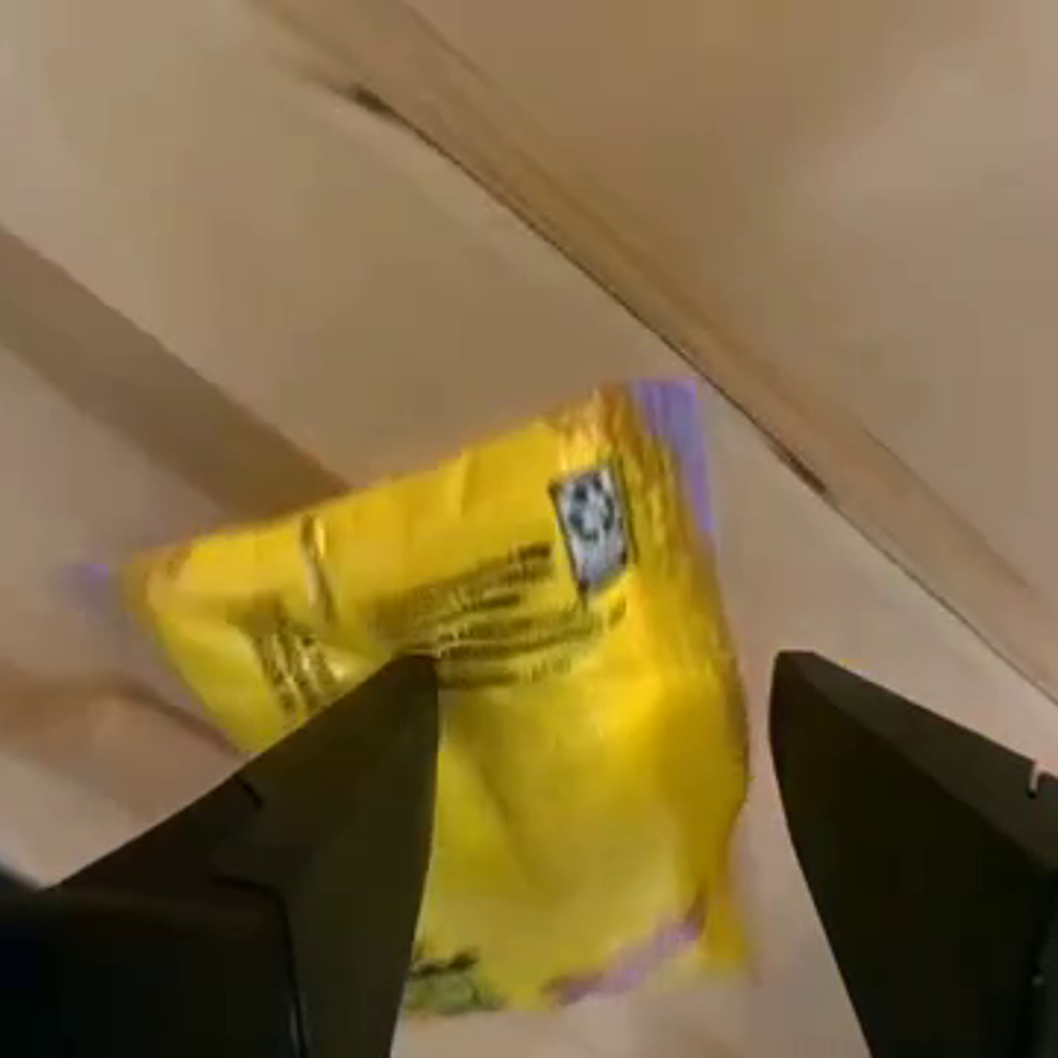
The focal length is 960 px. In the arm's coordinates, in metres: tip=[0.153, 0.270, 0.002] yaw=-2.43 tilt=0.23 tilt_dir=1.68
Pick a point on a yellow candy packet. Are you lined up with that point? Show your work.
Yellow candy packet: at (512, 562)
Where the gripper would land: (619, 690)
Gap right in the picture ≈ -0.012 m
Gap up in the picture ≈ 0.018 m
Picture right, in the arm's axes = (cos(yaw), sin(yaw)) = (cos(-2.43), sin(-2.43)) = (-0.757, -0.653)
Picture up, in the arm's axes = (-sin(yaw), cos(yaw)) = (0.653, -0.757)
Move = gap right × picture right + gap up × picture up = -0.012 × (-0.757, -0.653) + 0.018 × (0.653, -0.757) = (0.021, -0.006) m
Goal = tip + move = (0.153, 0.270) + (0.021, -0.006) = (0.174, 0.264) m
Distance to move = √(0.021² + (-0.006)²) = 0.022 m
Lined up (within 0.02 m)? 0.022 ≥ 0.02, so no
